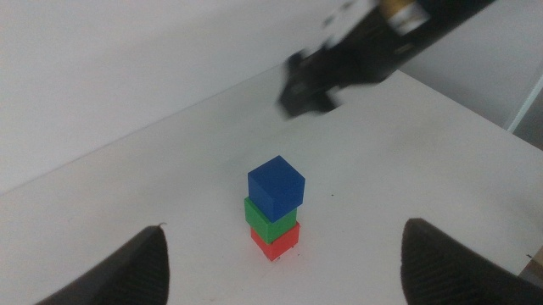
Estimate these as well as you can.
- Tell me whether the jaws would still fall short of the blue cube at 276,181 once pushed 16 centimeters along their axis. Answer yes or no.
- Yes
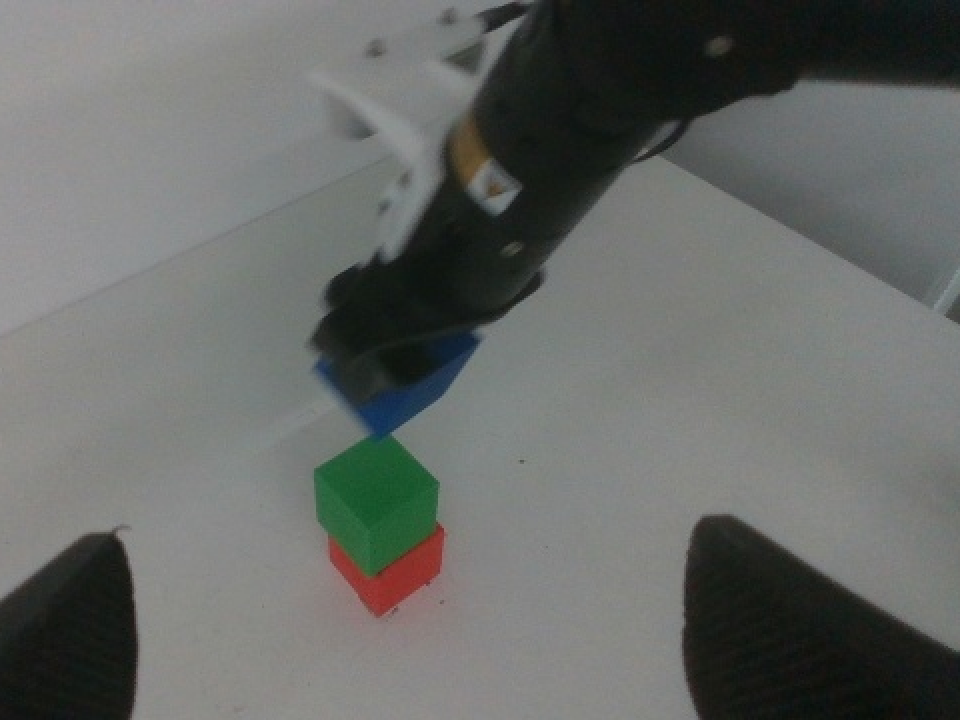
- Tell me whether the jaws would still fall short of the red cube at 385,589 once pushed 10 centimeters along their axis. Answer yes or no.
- Yes
